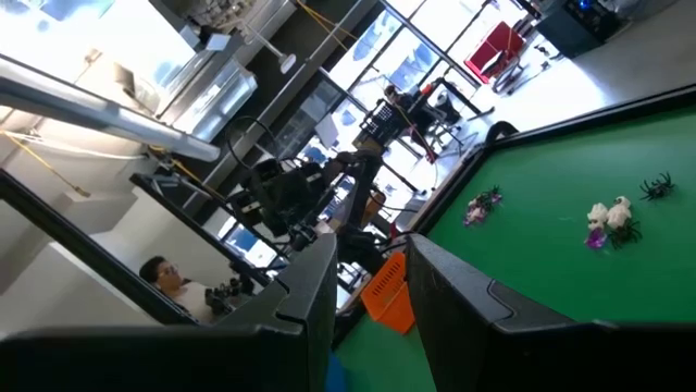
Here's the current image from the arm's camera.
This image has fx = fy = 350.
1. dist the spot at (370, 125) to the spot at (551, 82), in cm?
roughly 185 cm
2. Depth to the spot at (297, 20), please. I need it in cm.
roughly 398 cm
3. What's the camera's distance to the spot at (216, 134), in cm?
roughly 399 cm
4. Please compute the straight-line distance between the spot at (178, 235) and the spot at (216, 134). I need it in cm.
roughly 190 cm
